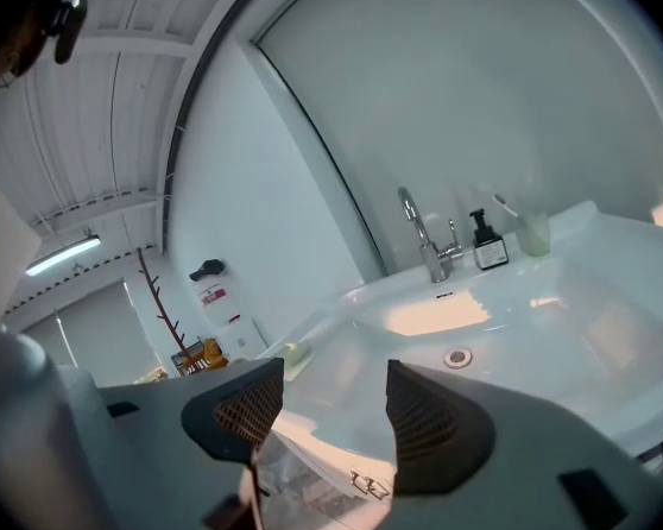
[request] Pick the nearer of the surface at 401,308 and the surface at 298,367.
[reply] surface at 298,367
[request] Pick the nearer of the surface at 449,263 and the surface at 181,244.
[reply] surface at 449,263
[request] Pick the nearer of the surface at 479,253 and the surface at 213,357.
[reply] surface at 479,253
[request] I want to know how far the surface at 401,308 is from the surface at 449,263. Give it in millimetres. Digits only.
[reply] 184
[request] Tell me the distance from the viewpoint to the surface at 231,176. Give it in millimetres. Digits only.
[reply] 919
